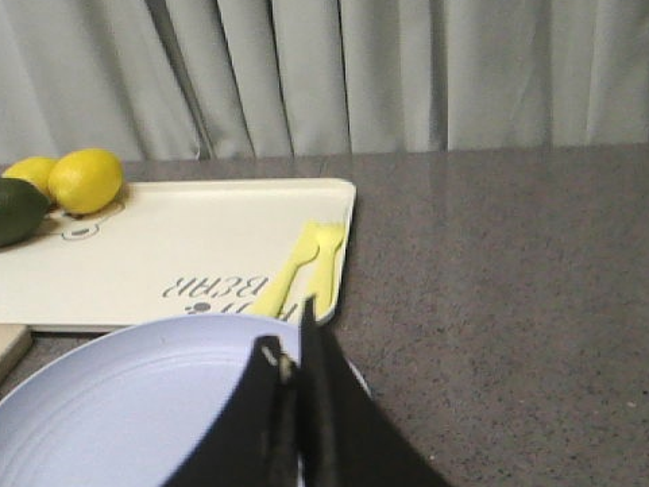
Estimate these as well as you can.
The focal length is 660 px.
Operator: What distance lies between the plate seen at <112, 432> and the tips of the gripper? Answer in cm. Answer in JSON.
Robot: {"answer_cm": 32.1}
